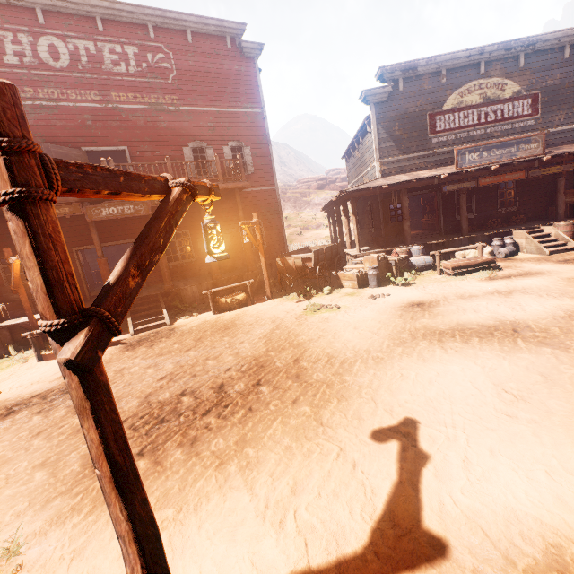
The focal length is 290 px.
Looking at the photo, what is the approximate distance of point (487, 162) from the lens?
468 inches

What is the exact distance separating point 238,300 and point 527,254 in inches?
468

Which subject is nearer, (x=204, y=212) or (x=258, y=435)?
(x=258, y=435)

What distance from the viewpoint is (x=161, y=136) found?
13.5 metres

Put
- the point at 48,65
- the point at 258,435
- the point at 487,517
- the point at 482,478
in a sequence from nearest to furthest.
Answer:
the point at 487,517 → the point at 482,478 → the point at 258,435 → the point at 48,65

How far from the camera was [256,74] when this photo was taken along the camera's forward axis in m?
15.2

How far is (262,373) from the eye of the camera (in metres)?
5.41

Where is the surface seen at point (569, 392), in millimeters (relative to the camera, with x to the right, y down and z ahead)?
(3543, 1320, 3594)

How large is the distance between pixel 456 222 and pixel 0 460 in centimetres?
1717

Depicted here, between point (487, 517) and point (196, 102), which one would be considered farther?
point (196, 102)

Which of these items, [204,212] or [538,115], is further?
[538,115]

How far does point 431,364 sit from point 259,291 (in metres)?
9.06

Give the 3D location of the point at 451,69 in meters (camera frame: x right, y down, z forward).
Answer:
(7.46, -9.86, 13.02)

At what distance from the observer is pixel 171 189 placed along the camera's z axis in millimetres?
2148

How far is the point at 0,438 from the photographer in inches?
186

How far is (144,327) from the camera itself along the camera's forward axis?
9742 mm

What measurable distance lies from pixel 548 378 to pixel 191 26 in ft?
60.1

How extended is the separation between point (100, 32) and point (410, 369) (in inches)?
677

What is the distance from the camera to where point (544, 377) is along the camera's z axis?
3.96m

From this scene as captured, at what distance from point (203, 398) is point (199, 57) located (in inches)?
632

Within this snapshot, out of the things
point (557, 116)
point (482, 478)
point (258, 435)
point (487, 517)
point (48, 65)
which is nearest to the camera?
point (487, 517)

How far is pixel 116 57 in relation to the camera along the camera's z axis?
40.6 feet

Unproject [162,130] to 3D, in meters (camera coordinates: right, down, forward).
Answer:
(-5.83, -7.34, 13.46)
